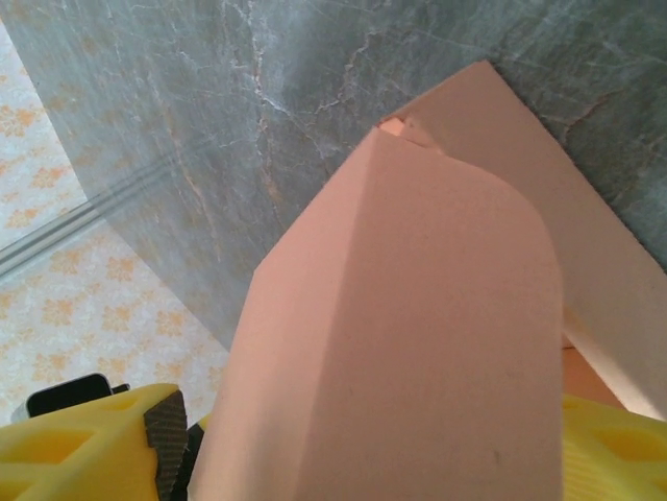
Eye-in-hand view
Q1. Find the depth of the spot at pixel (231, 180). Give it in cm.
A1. The spot at pixel (231, 180) lies at roughly 27 cm from the camera.

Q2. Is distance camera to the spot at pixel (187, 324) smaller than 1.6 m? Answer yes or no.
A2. Yes.

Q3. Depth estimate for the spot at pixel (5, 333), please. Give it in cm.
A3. The spot at pixel (5, 333) lies at roughly 68 cm from the camera.

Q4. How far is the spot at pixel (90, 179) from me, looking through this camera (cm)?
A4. The spot at pixel (90, 179) is at a depth of 59 cm.

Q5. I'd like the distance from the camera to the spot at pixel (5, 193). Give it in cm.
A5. The distance from the camera to the spot at pixel (5, 193) is 59 cm.

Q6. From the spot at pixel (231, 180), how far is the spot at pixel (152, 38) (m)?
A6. The real-world distance between the spot at pixel (231, 180) and the spot at pixel (152, 38) is approximately 0.09 m.

